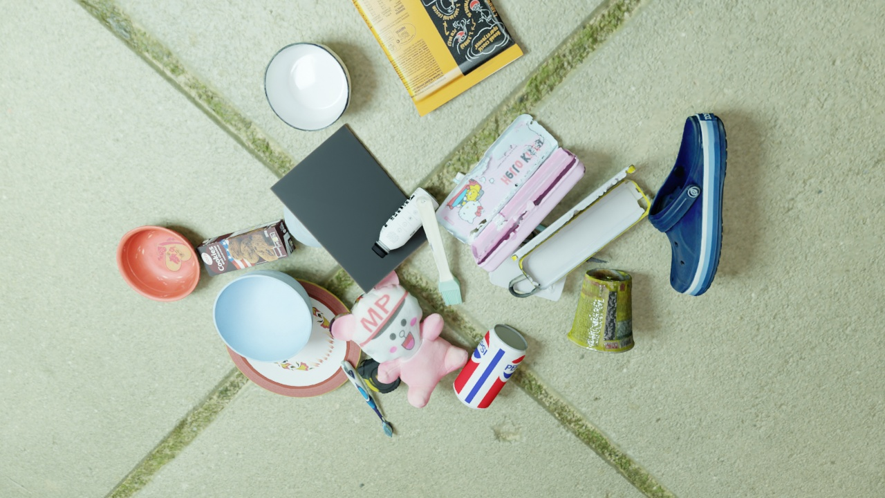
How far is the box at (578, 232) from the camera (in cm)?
89.0
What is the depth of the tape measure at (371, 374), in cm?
106.1
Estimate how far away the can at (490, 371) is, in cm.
102.2
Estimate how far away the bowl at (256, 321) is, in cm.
97.3
